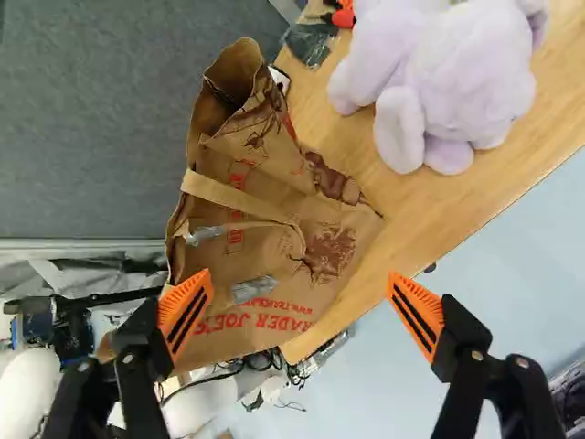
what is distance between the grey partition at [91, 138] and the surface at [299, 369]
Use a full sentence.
The Euclidean distance from the grey partition at [91, 138] to the surface at [299, 369] measures 97.1 centimetres.
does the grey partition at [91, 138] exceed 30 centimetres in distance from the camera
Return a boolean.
True
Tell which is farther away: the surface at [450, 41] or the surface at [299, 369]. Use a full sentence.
Between the surface at [299, 369] and the surface at [450, 41], the one that lies farther from the camera is the surface at [299, 369].
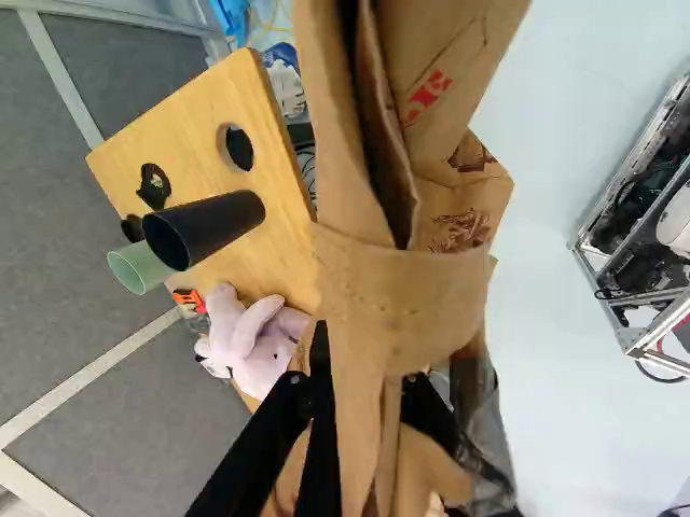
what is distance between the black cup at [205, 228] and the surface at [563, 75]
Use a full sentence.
The Euclidean distance from the black cup at [205, 228] to the surface at [563, 75] measures 101.1 centimetres.
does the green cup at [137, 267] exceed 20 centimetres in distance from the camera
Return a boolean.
True
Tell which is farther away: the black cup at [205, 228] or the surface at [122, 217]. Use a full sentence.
Between the surface at [122, 217] and the black cup at [205, 228], the one that lies farther from the camera is the surface at [122, 217].
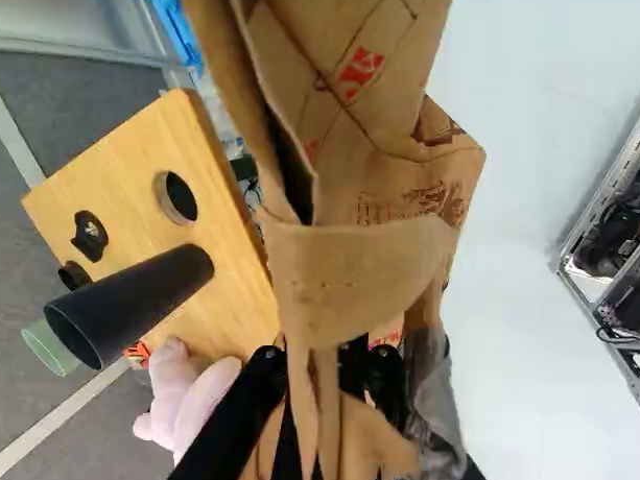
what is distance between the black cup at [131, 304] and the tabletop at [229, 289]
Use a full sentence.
The Euclidean distance from the black cup at [131, 304] to the tabletop at [229, 289] measures 13.4 centimetres.
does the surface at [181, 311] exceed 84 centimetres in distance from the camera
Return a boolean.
False
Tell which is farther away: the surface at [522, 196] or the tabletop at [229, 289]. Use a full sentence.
Between the tabletop at [229, 289] and the surface at [522, 196], the one that lies farther from the camera is the surface at [522, 196].
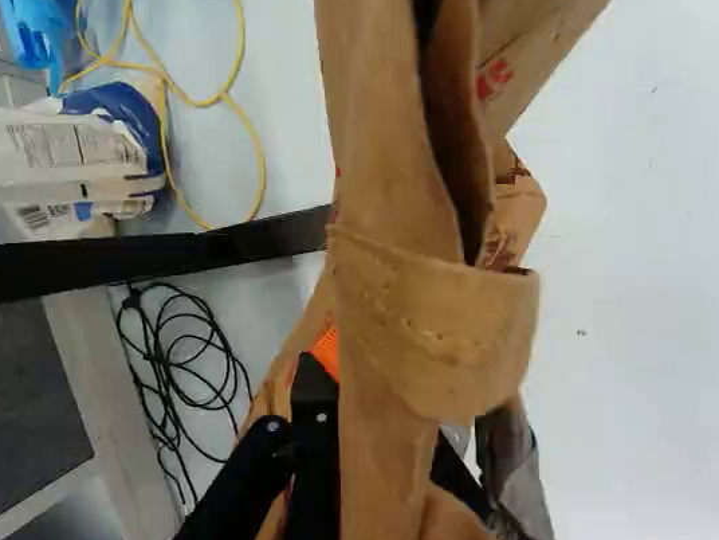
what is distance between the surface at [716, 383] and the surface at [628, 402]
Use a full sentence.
The Euclidean distance from the surface at [716, 383] to the surface at [628, 402] measures 9.8 centimetres.
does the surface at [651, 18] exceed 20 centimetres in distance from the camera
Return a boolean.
True
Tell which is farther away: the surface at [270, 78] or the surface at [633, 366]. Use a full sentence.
Between the surface at [633, 366] and the surface at [270, 78], the one that lies farther from the camera is the surface at [270, 78].
